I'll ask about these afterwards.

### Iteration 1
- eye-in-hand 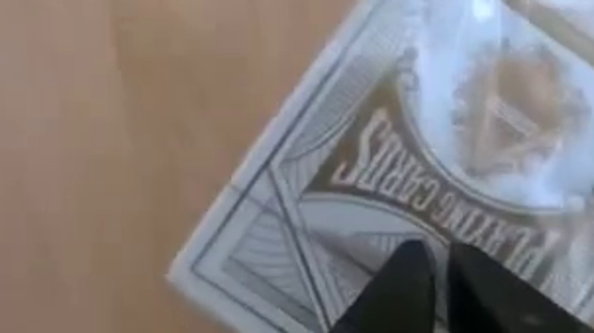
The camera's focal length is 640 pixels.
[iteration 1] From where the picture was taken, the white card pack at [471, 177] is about 5 in away.
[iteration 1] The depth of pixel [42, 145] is 5 in.

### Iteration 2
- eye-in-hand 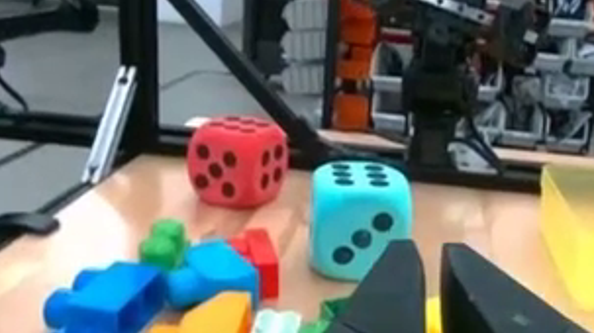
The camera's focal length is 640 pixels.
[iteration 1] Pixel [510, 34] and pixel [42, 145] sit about 4 in from each other.
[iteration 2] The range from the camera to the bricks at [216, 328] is 16 in.
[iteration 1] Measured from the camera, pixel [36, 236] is 5 in away.
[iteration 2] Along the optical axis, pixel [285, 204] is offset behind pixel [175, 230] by 6 in.
